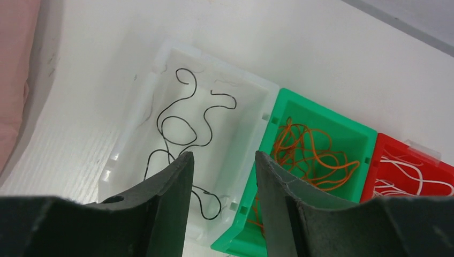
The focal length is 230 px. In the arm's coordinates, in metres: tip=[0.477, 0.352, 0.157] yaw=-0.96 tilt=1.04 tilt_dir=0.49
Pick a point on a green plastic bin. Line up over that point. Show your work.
Green plastic bin: at (241, 243)
Going straight down, the gripper lands at: (200, 158)
Error right in the image ~ 0.040 m
Error up in the image ~ -0.088 m
Image right, in the arm's axes = (cos(yaw), sin(yaw)) = (cos(-0.96), sin(-0.96)) = (0.574, -0.819)
Image up, in the arm's axes = (-sin(yaw), cos(yaw)) = (0.819, 0.574)
Move = error right * image right + error up * image up = 0.040 * (0.574, -0.819) + (-0.088) * (0.819, 0.574) = (-0.049, -0.083) m
New position = tip + move = (0.477, 0.352) + (-0.049, -0.083) = (0.428, 0.269) m
Length of the move = sqrt((-0.049)**2 + (-0.083)**2) = 0.096 m
Already lined up (within 0.02 m)? 0.096 >= 0.02, so no
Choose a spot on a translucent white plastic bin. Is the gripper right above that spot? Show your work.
Translucent white plastic bin: at (224, 159)
Going straight down, the gripper lands at: (200, 158)
Error right in the image ~ 0.027 m
Error up in the image ~ -0.001 m
Image right, in the arm's axes = (cos(yaw), sin(yaw)) = (cos(-0.96), sin(-0.96)) = (0.574, -0.819)
Image up, in the arm's axes = (-sin(yaw), cos(yaw)) = (0.819, 0.574)
Move = error right * image right + error up * image up = 0.027 * (0.574, -0.819) + (-0.001) * (0.819, 0.574) = (0.015, -0.023) m
New position = tip + move = (0.477, 0.352) + (0.015, -0.023) = (0.492, 0.329) m
Length of the move = sqrt(0.015**2 + (-0.023)**2) = 0.027 m
Lined up (within 0.02 m)? 0.027 >= 0.02, so no
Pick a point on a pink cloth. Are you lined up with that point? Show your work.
Pink cloth: at (21, 20)
Going straight down, the gripper lands at: (200, 158)
Error right in the image ~ -0.183 m
Error up in the image ~ 0.131 m
Image right, in the arm's axes = (cos(yaw), sin(yaw)) = (cos(-0.96), sin(-0.96)) = (0.574, -0.819)
Image up, in the arm's axes = (-sin(yaw), cos(yaw)) = (0.819, 0.574)
Move = error right * image right + error up * image up = -0.183 * (0.574, -0.819) + 0.131 * (0.819, 0.574) = (0.002, 0.225) m
New position = tip + move = (0.477, 0.352) + (0.002, 0.225) = (0.479, 0.577) m
Length of the move = sqrt(0.002**2 + 0.225**2) = 0.225 m
Lined up (within 0.02 m)? 0.225 >= 0.02, so no
